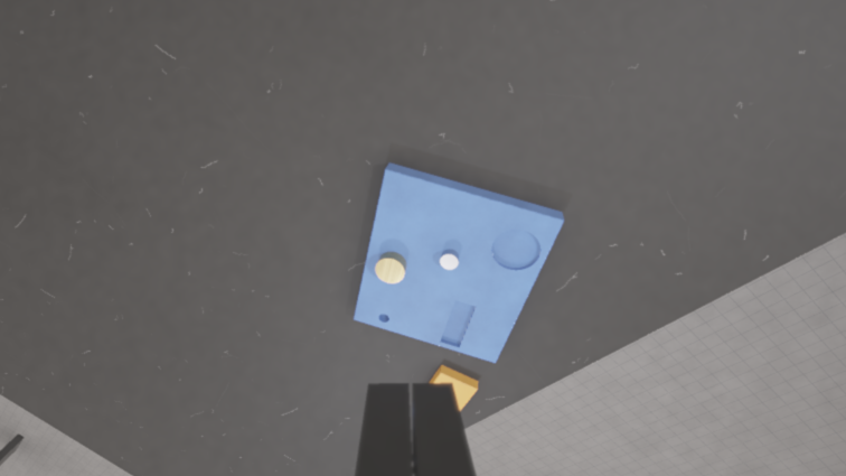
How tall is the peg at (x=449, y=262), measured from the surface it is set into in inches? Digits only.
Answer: 0.3
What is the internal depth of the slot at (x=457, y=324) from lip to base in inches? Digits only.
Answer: 0.2
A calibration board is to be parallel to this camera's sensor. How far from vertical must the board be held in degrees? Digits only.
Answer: 58
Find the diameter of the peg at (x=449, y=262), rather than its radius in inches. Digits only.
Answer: 0.6
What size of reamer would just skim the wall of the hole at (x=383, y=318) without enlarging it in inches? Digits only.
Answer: 0.4
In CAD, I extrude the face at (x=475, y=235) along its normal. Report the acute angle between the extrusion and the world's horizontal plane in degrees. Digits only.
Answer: 90
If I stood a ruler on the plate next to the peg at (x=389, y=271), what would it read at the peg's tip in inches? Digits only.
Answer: 0.4
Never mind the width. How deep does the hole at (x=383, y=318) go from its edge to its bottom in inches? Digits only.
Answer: 0.2
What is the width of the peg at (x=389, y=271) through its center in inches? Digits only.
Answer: 1.0
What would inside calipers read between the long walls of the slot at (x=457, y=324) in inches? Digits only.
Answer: 0.7
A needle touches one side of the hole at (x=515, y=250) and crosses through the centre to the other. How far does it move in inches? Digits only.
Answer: 1.5
